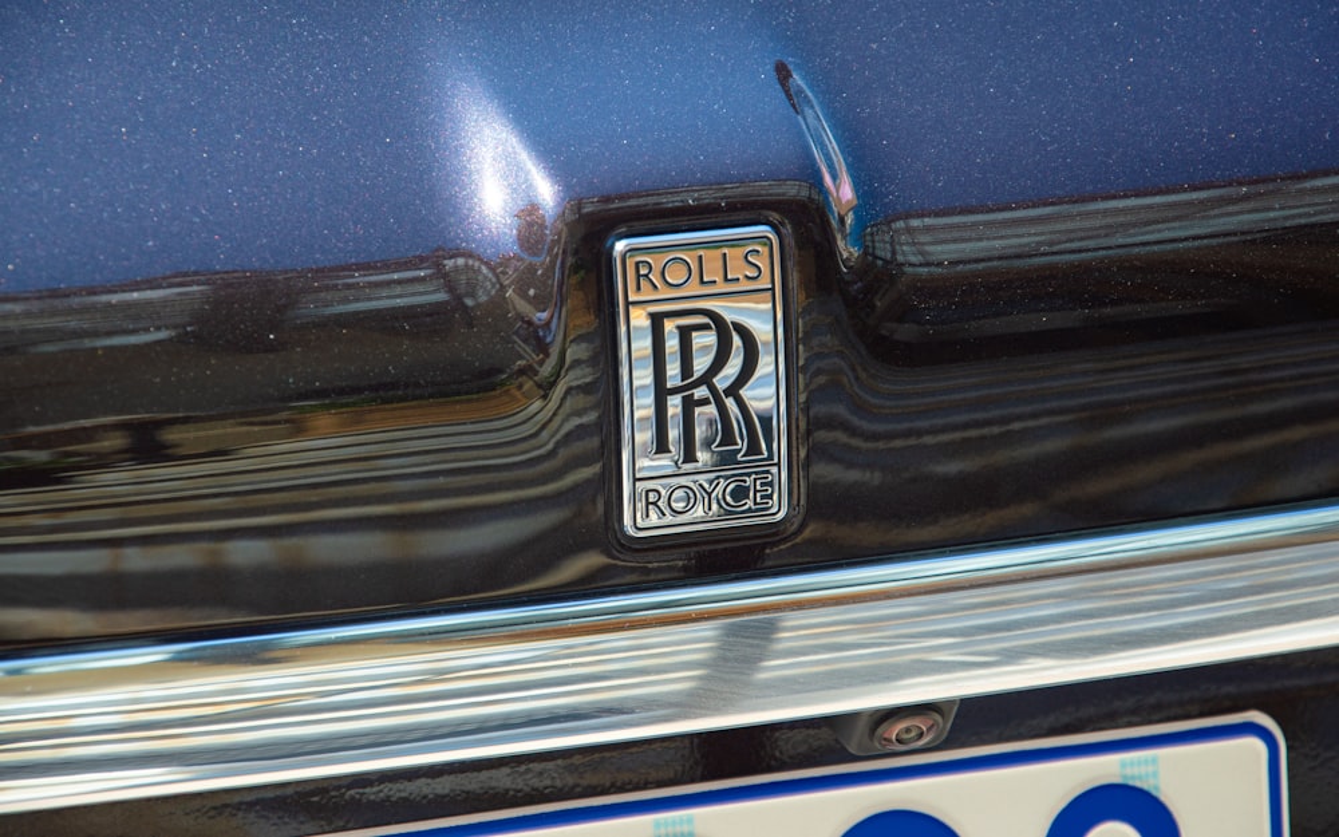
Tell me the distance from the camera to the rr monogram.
42.5 centimetres
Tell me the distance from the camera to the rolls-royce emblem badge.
42.5 centimetres
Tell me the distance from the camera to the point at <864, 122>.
43.4 centimetres
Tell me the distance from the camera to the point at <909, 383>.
44.4 centimetres
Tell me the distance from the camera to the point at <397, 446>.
42.8 centimetres
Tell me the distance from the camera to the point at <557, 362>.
42.6 centimetres
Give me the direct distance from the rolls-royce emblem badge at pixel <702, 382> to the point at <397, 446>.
6.7 centimetres
